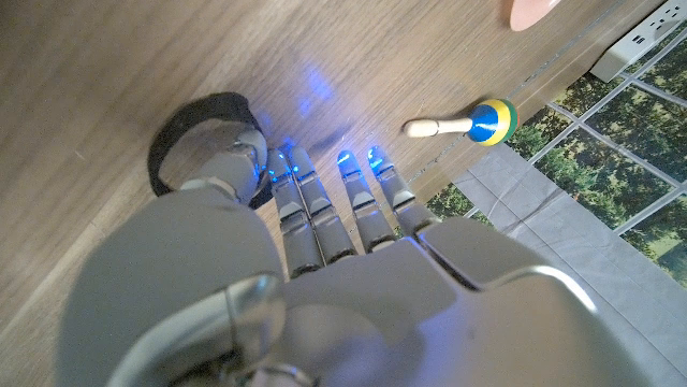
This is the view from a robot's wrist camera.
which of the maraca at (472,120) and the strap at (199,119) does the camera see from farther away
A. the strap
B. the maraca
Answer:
B
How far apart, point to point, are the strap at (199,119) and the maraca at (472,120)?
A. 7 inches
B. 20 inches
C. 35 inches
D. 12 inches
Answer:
D
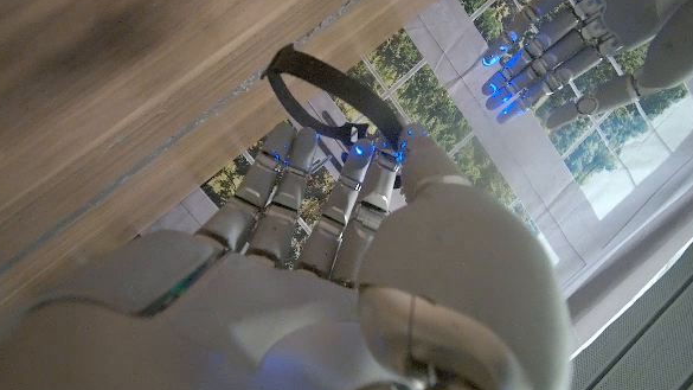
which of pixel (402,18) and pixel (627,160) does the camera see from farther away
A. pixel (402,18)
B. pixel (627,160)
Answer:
B
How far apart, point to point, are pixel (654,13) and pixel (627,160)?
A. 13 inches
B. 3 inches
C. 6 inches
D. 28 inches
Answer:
D
